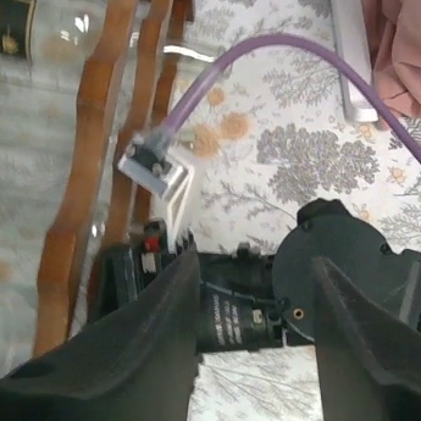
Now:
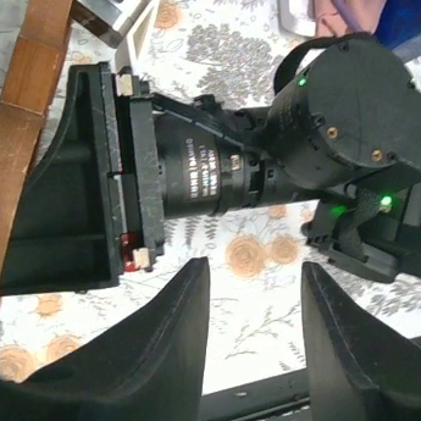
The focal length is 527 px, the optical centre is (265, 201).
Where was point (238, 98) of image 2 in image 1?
[308, 190]
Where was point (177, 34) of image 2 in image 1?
[247, 142]
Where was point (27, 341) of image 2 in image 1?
out of view
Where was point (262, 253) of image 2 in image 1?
hidden
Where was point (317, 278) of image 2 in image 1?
on the gripper
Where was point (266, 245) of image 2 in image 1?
hidden
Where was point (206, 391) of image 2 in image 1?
out of view
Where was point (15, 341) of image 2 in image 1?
out of view
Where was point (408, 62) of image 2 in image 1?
out of view
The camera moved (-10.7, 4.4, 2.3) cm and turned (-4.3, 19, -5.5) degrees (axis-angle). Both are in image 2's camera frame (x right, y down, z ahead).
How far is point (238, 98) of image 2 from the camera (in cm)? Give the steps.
Match in image 1: (308, 190)
Lens distortion: small
Corrected for the turn = (308, 190) rotated by (4.3, -19, 5.5) degrees = (133, 145)
Disparity in x = 133 − 238 = -105 px
Pixels from centre = 133 − 265 = -132 px
Depth = (focal length × move right − pixels from centre × move ahead) / disparity = (527 × (-10.7) − (-132) × 2.3) / (-105) = (-5638.9 − (-303.6)) / (-105) = -5335.3 / (-105) = 50.8 cm
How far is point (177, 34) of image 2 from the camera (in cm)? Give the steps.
Match in image 1: (247, 142)
Lens distortion: small
Corrected for the turn = (247, 142) rotated by (4.3, -19, 5.5) degrees = (71, 85)
Disparity in x = 71 − 177 = -106 px
Pixels from centre = 71 − 265 = -194 px
Depth = (focal length × move right − pixels from centre × move ahead) / disparity = (527 × (-10.7) − (-194) × 2.3) / (-106) = (-5638.9 − (-446.2)) / (-106) = -5192.7 / (-106) = 49.0 cm
